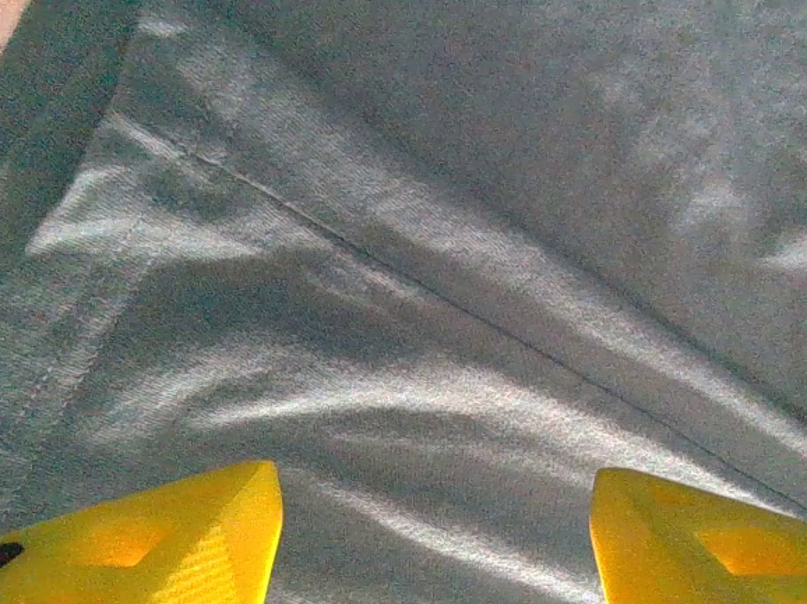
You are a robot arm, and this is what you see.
Operator: how much distance between gripper fingers and the inside-out t-shirt near <441, 239>
Robot: 6.5 cm in a straight line.
